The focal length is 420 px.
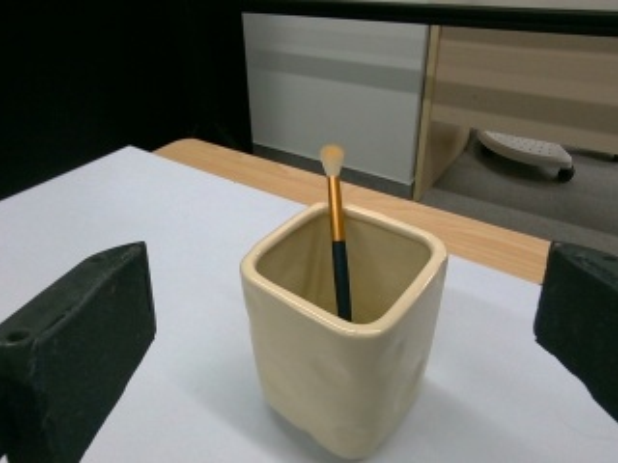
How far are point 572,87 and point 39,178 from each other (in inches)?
60.17

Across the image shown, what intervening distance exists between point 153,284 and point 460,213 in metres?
1.361

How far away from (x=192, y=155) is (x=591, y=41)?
3.449ft

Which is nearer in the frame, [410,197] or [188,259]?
[188,259]

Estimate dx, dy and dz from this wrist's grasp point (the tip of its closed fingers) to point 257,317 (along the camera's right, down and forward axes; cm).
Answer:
(-3.3, 3.4, 8.4)

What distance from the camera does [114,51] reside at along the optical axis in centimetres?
129.1

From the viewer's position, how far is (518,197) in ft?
5.231

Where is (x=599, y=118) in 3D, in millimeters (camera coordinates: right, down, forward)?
(787, -306, 1128)

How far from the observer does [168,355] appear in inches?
11.27

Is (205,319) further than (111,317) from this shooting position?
Yes

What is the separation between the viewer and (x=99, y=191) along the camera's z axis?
481 mm

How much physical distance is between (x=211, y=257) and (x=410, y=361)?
22.4cm

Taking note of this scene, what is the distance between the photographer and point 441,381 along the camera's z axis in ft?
0.858

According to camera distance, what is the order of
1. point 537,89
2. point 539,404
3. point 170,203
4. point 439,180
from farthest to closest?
point 439,180 > point 537,89 > point 170,203 > point 539,404

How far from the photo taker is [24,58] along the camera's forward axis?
3.613 ft

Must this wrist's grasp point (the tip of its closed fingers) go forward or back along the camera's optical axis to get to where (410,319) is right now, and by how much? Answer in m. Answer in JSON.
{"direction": "forward", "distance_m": 0.063}

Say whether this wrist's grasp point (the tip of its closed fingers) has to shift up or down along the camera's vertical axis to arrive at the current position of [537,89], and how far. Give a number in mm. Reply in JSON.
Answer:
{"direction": "up", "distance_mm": 408}

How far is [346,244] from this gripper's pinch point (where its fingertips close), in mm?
131

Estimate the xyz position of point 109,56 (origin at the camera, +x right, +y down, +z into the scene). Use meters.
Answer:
(-0.615, -0.538, 1.282)

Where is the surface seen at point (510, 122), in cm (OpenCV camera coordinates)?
(61.3, -33.2, 126.9)

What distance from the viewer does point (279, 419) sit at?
244 mm

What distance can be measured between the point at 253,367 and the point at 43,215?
0.318 metres

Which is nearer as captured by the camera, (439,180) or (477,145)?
(439,180)

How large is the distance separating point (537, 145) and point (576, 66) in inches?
23.82

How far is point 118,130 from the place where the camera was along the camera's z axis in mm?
1386

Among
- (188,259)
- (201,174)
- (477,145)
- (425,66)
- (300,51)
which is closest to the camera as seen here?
(188,259)

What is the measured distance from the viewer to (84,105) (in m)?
1.267
